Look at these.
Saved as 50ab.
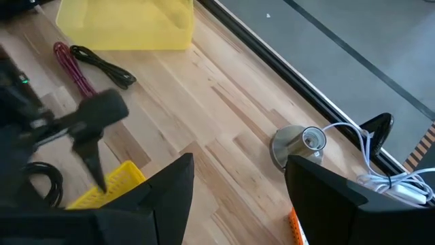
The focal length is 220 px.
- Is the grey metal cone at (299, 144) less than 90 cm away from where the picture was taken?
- Yes
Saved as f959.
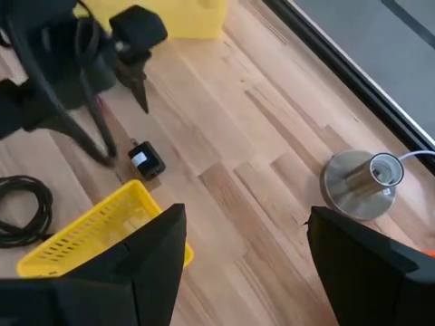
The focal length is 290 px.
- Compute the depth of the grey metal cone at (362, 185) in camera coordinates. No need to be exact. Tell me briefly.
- The depth is 36 cm.
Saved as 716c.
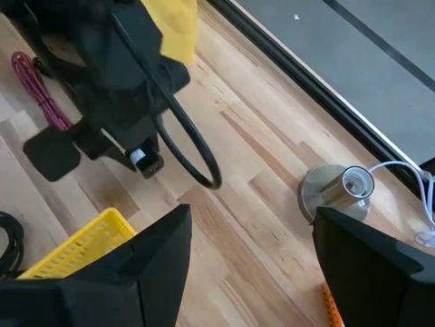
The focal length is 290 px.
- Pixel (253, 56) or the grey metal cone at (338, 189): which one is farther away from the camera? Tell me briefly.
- Pixel (253, 56) is farther.
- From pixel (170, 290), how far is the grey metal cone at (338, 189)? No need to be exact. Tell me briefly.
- The distance is about 33 cm.
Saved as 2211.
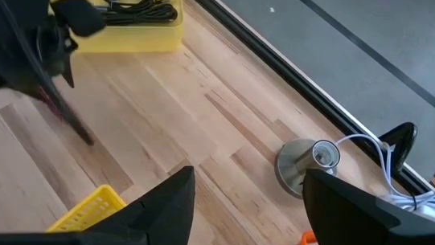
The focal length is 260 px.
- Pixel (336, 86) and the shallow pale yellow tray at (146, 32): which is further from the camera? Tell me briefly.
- It would be pixel (336, 86).
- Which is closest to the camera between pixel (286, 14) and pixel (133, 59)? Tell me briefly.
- Going with pixel (133, 59).
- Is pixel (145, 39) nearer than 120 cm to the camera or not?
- Yes
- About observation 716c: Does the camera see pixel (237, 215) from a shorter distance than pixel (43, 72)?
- Yes
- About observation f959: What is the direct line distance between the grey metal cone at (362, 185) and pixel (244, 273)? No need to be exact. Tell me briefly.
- roughly 19 cm
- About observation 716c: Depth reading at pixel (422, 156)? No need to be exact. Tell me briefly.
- 147 cm from the camera.
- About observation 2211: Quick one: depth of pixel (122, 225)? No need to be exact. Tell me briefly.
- Depth: 6 cm.
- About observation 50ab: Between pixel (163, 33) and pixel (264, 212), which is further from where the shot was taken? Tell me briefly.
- Pixel (163, 33) is farther.
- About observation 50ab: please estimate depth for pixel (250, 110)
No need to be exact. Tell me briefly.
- Estimated at 46 cm.
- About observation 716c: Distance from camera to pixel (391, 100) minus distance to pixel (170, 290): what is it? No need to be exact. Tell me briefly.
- Depth difference is 153 cm.
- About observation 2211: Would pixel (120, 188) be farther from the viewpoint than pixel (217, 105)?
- No
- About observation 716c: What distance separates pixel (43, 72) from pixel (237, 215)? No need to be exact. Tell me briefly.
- Close to 37 cm.
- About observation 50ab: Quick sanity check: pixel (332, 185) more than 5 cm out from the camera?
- Yes
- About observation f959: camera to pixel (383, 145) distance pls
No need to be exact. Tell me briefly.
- Approximately 43 cm.
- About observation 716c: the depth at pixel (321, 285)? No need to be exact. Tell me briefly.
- The camera is 37 cm from pixel (321, 285).
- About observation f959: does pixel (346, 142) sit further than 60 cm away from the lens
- No
